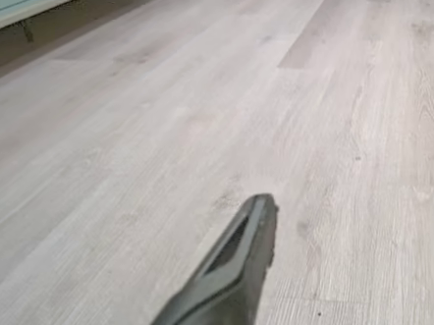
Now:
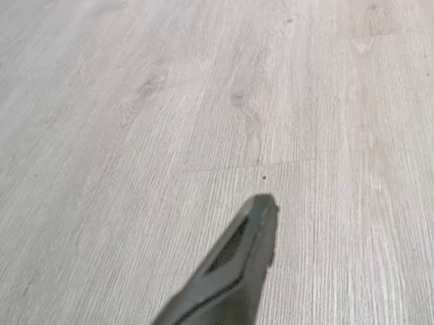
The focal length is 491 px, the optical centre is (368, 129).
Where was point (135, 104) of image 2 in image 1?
[208, 216]
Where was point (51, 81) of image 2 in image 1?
[136, 179]
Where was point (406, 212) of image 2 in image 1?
out of view
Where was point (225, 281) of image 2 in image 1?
on the gripper
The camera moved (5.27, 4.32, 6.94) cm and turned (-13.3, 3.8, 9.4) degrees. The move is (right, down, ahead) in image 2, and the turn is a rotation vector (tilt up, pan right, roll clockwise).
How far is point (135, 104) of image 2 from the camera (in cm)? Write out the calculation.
Match in image 1: (208, 216)
Lens distortion: small
Corrected for the turn = (208, 216) rotated by (13.3, -3.8, -9.4) degrees = (182, 130)
Parallax in x = 182 − 135 = 47 px
Pixels from centre = 182 − 368 = -186 px
Depth = (focal length × move right − pixels from centre × move ahead) / parallax = (491 × 5.27 − (-186) × 6.94) / 47 = (2587.57 − (-1290.84)) / 47 = 3878.41 / 47 = 82.5 cm
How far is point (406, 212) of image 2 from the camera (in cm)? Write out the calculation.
Match in image 1: out of view, so can't triangulate
Estimated depth ≈ 58.9 cm
